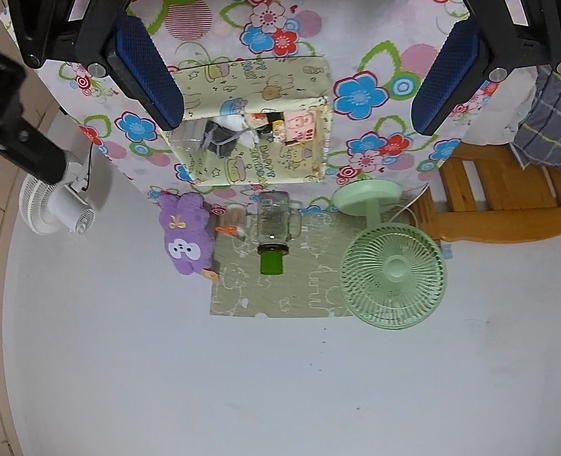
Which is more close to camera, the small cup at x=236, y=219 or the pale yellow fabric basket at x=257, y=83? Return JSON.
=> {"answer": "pale yellow fabric basket"}
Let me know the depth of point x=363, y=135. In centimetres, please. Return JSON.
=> {"answer_cm": 43.5}
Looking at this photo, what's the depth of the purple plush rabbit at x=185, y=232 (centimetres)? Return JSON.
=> {"answer_cm": 64.8}
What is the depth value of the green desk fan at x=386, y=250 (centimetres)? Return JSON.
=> {"answer_cm": 48.7}
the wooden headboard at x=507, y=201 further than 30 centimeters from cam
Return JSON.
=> {"answer": true}
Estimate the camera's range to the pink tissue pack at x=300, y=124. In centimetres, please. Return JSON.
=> {"answer_cm": 33.2}
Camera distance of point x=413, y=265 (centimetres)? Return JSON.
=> {"answer_cm": 46.3}
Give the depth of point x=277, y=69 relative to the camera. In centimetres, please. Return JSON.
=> {"answer_cm": 27.4}
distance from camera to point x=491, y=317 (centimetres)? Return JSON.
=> {"answer_cm": 60.5}
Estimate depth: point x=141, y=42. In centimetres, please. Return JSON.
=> {"answer_cm": 6.6}
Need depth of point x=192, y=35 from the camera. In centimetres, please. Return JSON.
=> {"answer_cm": 25.4}
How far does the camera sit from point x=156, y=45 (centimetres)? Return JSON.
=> {"answer_cm": 26.0}
